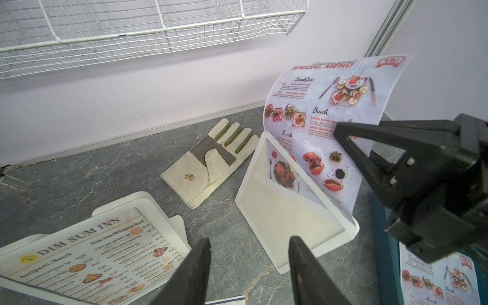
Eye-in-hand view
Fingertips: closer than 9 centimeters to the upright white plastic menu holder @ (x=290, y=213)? No
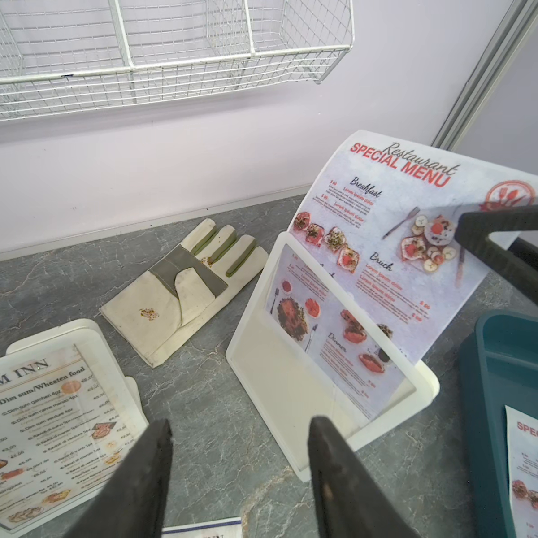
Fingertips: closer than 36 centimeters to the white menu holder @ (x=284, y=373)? Yes
